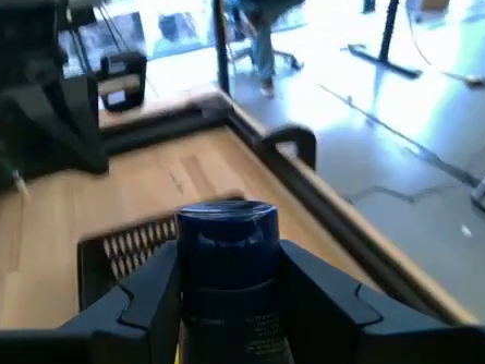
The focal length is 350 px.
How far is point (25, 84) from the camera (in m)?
0.24
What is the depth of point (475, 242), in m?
1.34
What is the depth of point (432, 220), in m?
1.46
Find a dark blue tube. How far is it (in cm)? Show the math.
Location: (237, 354)
Opposite edges: (183, 296), (277, 294)
Size in the image = √((277 - 183)² + (296 - 294)²) = 94 px
True size ≈ 2.4 cm
Distance from the camera = focal length × true size / size in the image = 350 × 2.4 / 94 = 8.9 cm
